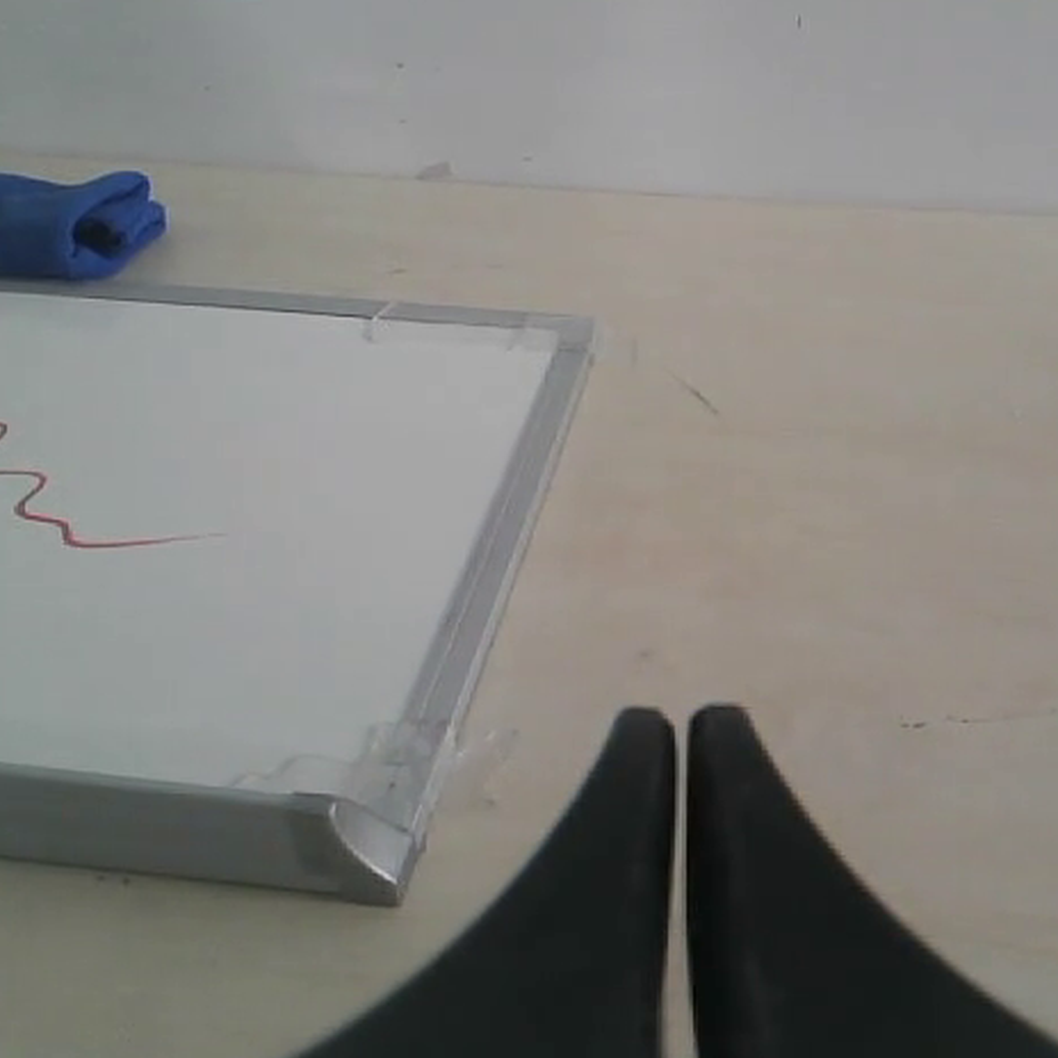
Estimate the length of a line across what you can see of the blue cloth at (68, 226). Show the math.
True size ≈ 4.9 cm
Opposite edges: (68, 185), (68, 279)
Size in pixels = 279 - 185 = 94 px
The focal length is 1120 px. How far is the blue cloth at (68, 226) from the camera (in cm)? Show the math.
Distance from the camera = focal length * true size / size in pixels = 1120 * 4.9 / 94 = 58.4 cm
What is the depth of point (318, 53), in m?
0.639
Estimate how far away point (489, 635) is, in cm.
36.8
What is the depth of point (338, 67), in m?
0.642
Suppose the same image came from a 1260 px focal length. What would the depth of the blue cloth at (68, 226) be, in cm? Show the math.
Distance from the camera = focal length * true size / size in pixels = 1260 * 4.9 / 94 = 65.7 cm
